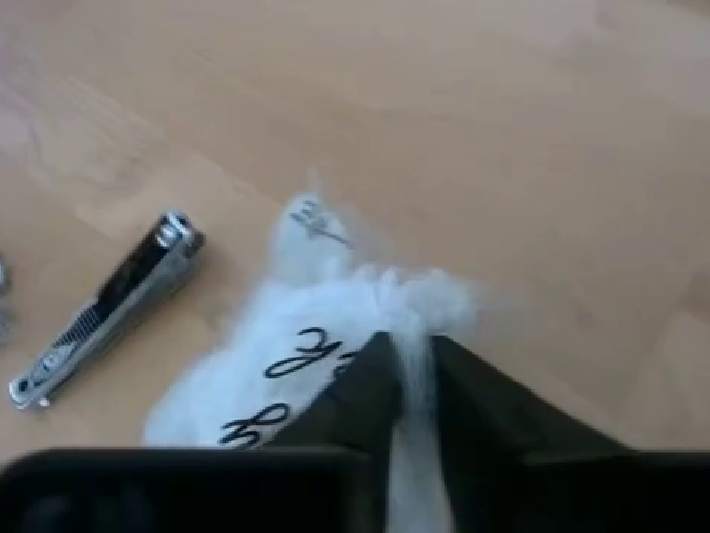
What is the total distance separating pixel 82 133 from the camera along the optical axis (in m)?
0.210

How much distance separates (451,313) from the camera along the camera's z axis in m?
0.133

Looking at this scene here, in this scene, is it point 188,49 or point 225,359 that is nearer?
point 225,359

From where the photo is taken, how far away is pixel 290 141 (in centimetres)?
18.2

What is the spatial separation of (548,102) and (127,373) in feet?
0.555

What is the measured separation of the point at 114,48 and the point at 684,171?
0.807 ft

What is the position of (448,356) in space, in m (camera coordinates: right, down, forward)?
(0.018, 0.017, 0.089)

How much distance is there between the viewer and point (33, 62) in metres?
0.240

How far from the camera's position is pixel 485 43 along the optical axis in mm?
181

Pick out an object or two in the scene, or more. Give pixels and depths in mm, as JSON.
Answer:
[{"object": "single nail clipper", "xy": [107, 308], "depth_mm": 154}]

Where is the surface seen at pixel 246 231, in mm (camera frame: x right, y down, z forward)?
(-39, -12, 170)

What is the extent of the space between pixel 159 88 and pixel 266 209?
0.295ft

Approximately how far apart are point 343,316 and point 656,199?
101 millimetres

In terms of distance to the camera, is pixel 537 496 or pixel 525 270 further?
pixel 525 270

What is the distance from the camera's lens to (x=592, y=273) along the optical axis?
0.451ft

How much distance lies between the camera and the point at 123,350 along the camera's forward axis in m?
0.161

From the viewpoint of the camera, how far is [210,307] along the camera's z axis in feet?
0.528

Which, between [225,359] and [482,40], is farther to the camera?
[482,40]
